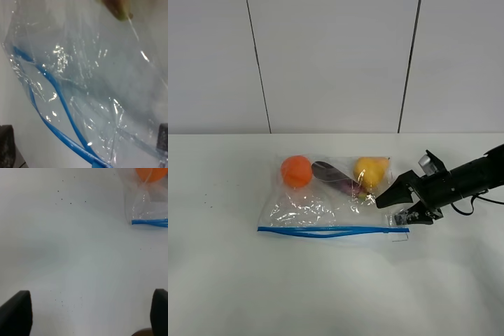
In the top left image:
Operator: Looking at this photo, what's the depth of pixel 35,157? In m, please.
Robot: Around 0.355 metres.
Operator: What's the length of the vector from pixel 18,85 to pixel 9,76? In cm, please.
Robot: Around 4.8 centimetres.
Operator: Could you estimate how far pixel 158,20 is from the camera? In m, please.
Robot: Around 0.146 metres.
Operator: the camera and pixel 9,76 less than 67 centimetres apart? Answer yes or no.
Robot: Yes.
